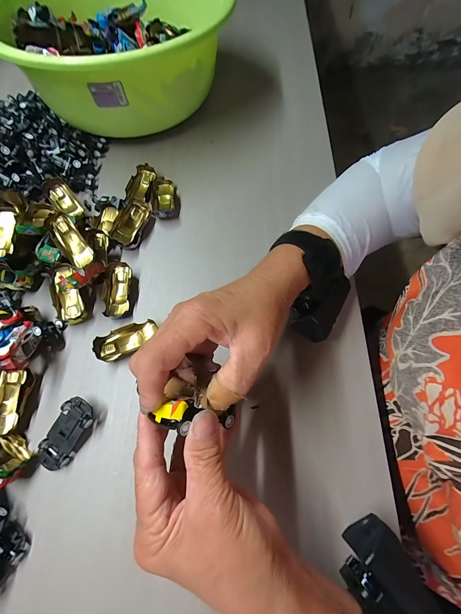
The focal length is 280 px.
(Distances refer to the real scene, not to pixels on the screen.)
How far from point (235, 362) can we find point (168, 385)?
0.054 m

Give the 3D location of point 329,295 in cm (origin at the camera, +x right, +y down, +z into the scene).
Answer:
(9.1, -1.0, 26.0)

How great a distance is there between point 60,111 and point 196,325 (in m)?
0.419

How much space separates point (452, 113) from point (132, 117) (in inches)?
14.28

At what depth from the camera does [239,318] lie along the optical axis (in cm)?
18.1

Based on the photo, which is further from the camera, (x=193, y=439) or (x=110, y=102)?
(x=110, y=102)

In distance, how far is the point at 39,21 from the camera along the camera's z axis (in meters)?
0.348

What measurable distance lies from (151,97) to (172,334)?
13.51 inches

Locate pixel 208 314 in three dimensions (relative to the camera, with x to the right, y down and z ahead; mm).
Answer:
(-14, 5, 175)

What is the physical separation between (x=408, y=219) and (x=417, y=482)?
24.4 centimetres

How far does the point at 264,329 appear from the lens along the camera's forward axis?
0.184 m

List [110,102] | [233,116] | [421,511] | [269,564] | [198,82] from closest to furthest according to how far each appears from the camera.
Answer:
[269,564]
[421,511]
[110,102]
[198,82]
[233,116]

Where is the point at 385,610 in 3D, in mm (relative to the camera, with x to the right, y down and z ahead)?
(95, 187, 173)

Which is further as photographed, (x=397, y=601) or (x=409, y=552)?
(x=409, y=552)

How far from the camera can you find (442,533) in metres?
0.249

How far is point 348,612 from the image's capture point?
17.1 cm

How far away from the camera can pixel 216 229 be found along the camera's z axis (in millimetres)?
357

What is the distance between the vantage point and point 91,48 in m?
0.341

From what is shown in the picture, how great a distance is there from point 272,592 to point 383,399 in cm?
21.3

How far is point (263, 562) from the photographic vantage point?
0.149 m

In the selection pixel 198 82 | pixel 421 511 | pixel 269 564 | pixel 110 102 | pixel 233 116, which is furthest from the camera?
pixel 233 116

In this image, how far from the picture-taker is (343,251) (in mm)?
260

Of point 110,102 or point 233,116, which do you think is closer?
point 110,102
